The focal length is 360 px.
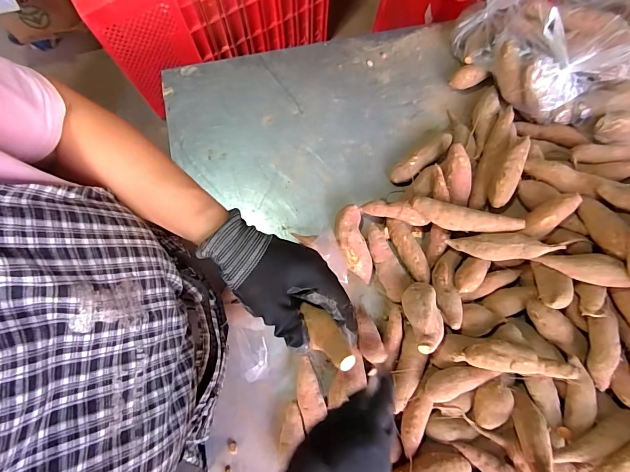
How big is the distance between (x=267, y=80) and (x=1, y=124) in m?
0.474

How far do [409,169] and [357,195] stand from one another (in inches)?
3.48

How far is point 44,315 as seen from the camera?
213 mm

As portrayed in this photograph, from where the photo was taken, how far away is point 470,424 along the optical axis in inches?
19.17

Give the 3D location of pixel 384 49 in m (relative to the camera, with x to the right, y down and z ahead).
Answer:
(0.123, -0.334, 0.654)

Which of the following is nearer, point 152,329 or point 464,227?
point 152,329

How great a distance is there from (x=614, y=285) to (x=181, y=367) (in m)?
0.498

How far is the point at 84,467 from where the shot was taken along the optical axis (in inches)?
8.65

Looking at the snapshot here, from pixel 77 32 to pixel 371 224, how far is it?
1.544 meters

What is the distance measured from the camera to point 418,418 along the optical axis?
0.471 m

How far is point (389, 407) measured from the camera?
0.321m

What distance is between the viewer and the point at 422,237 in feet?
1.905

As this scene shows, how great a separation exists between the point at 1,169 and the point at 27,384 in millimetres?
126

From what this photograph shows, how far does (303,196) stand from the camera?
0.594 meters

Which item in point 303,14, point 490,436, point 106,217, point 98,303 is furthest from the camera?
point 303,14

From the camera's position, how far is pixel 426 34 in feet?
2.167

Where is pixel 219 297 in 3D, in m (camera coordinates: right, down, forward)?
(-0.136, 0.088, 0.508)

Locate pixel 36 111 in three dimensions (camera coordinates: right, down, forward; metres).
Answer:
(-0.210, -0.094, 0.264)

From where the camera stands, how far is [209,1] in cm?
111.8

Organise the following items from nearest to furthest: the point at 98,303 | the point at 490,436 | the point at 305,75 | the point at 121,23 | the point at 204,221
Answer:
the point at 98,303 → the point at 204,221 → the point at 490,436 → the point at 305,75 → the point at 121,23

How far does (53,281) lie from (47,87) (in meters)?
0.176

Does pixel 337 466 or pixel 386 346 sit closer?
pixel 337 466

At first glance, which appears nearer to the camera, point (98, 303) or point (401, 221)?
point (98, 303)
